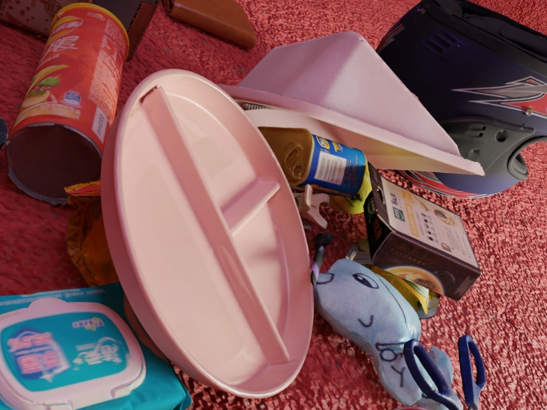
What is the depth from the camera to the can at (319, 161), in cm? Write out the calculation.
Opposite edges: (263, 136), (366, 157)
Actual size across the line of sight ≈ 10.8 cm
Apparent size = sqrt((366 - 263)^2 + (157 - 136)^2) = 105 px
Focal length ≈ 640 px
Distance from the camera = focal length * actual size / apparent size = 640 * 10.8 / 105 = 65.8 cm
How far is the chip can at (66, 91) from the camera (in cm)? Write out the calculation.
Opposite edges: (93, 3), (43, 201)
Actual size across the line of sight ≈ 16.9 cm
Apparent size = sqrt((93 - 43)^2 + (201 - 3)^2) = 204 px
Distance from the camera = focal length * actual size / apparent size = 640 * 16.9 / 204 = 53.0 cm
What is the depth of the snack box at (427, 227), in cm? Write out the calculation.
Opposite edges: (364, 206), (480, 274)
Actual size across the line of sight ≈ 13.7 cm
Apparent size = sqrt((480 - 364)^2 + (274 - 206)^2) = 134 px
Distance from the camera = focal length * actual size / apparent size = 640 * 13.7 / 134 = 65.4 cm
